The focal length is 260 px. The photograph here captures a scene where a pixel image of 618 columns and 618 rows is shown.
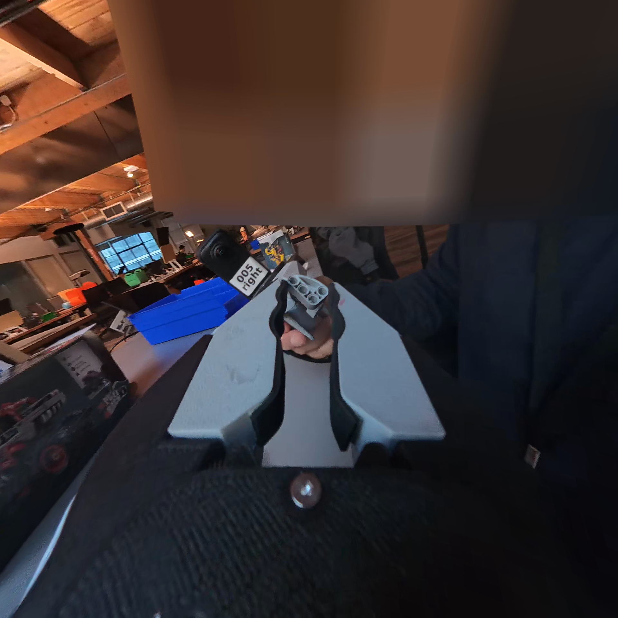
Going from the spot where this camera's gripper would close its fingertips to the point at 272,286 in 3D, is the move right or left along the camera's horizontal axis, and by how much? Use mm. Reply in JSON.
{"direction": "left", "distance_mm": 18}

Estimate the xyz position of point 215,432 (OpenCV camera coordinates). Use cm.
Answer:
(-2.3, 3.0, 6.4)

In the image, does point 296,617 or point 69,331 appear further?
point 69,331

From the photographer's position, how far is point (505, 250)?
8.86 inches

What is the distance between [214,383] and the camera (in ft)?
0.250

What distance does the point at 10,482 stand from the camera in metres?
0.262

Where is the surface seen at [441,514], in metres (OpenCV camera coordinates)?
(0.024, 0.037, 0.047)

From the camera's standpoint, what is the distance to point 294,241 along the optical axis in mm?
2902

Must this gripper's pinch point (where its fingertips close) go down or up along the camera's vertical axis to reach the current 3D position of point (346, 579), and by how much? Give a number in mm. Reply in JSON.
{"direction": "down", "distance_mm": 57}

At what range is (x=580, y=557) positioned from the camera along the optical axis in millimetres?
149

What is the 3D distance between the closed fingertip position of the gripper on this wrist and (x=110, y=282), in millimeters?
4486

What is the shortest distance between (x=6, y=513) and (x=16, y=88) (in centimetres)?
537.0

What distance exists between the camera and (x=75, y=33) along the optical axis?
2.844m

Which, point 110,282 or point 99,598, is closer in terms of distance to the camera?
point 99,598

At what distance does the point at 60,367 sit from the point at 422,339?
52.5cm

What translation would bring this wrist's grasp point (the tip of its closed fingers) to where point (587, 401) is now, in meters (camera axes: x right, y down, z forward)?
(0.178, 0.074, 0.013)

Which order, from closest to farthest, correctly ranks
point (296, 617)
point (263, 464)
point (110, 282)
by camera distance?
point (296, 617) → point (263, 464) → point (110, 282)

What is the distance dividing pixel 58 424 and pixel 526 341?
51.4 centimetres

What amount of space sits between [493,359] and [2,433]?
495 mm

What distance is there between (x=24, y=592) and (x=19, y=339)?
4995 millimetres

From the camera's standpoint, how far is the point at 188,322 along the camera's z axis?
0.698 metres

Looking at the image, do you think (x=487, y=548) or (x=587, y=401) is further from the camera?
(x=587, y=401)

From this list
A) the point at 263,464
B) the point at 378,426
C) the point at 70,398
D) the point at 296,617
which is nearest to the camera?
the point at 296,617

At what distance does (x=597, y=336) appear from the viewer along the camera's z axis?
0.166 meters

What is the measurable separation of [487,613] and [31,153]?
18.326ft

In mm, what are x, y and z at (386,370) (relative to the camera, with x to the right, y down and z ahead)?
(24, 19, 81)

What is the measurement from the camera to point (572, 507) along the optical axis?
0.528 feet
